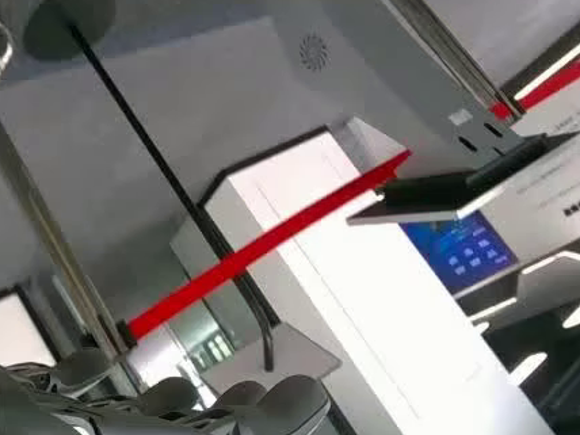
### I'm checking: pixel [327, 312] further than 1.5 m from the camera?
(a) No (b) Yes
b

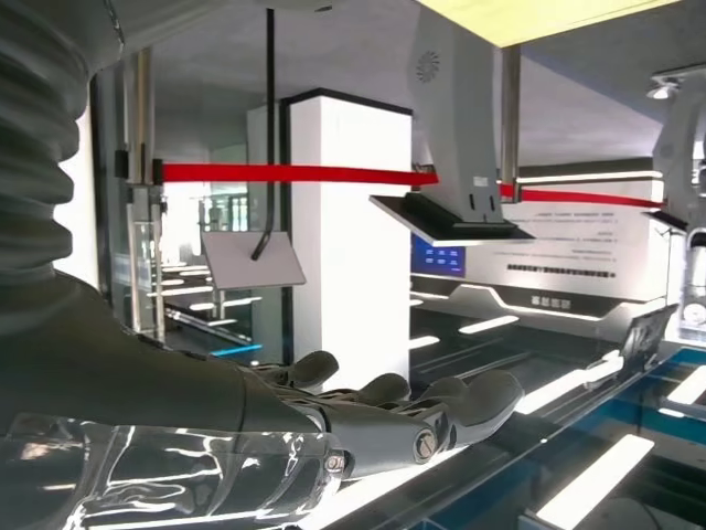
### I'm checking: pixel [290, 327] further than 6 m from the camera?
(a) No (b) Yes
a

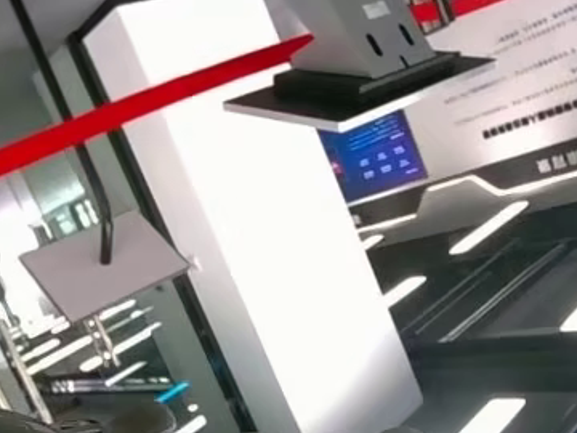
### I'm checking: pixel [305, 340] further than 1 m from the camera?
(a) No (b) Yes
b

